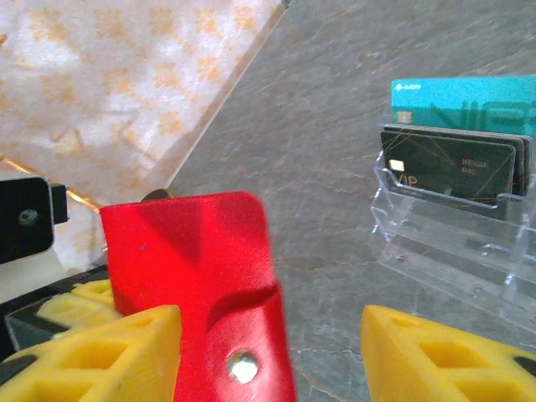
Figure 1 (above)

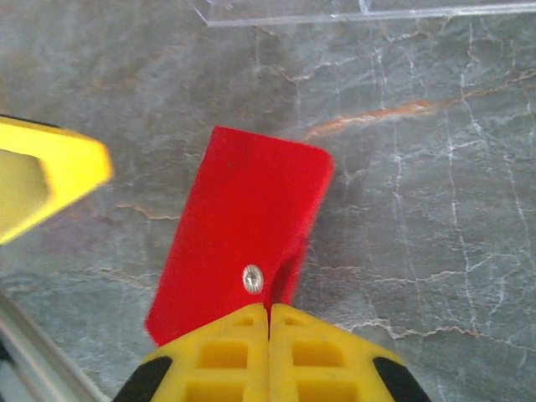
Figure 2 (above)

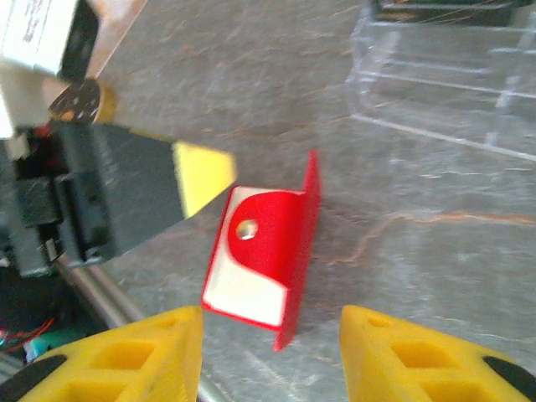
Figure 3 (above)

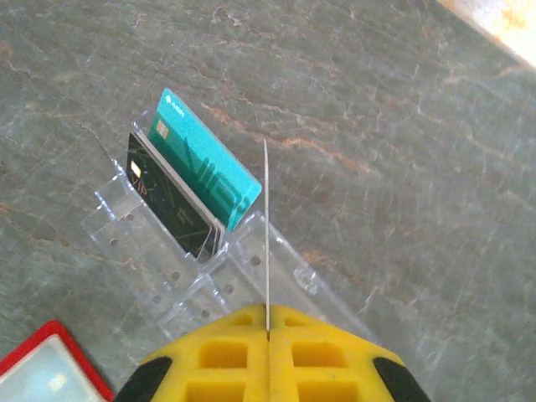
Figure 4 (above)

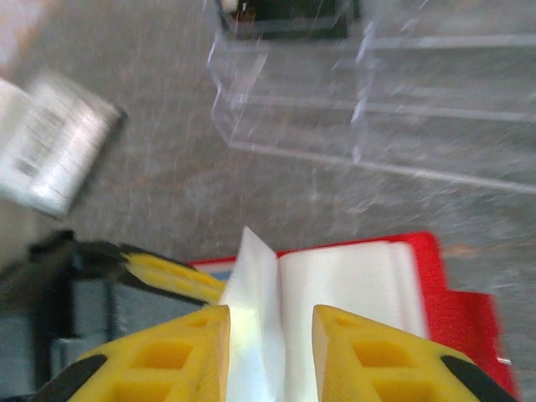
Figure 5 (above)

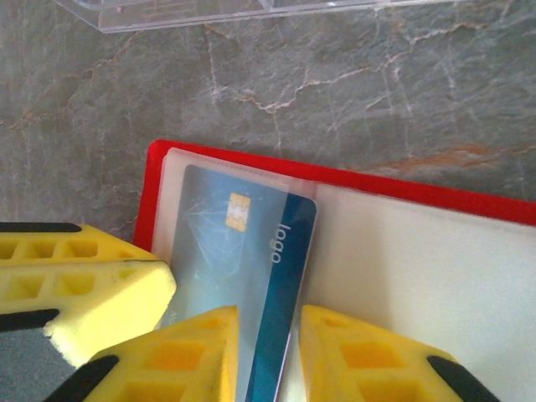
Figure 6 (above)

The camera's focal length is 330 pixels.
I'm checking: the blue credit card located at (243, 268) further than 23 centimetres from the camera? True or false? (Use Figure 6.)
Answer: False
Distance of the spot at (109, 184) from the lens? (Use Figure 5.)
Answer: From where the picture was taken, the spot at (109, 184) is about 28.3 centimetres away.
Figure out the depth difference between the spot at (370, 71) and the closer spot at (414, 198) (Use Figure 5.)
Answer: The additional distance from the camera to the spot at (370, 71), beyond the spot at (414, 198), is 4.3 centimetres.
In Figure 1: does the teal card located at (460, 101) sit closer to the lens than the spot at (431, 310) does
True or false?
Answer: True
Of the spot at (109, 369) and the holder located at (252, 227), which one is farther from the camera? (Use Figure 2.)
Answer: Out of the holder located at (252, 227) and the spot at (109, 369), the one further from the camera is the spot at (109, 369).
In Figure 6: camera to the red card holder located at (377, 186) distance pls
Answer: The distance between the lens and the red card holder located at (377, 186) is 8.7 centimetres.
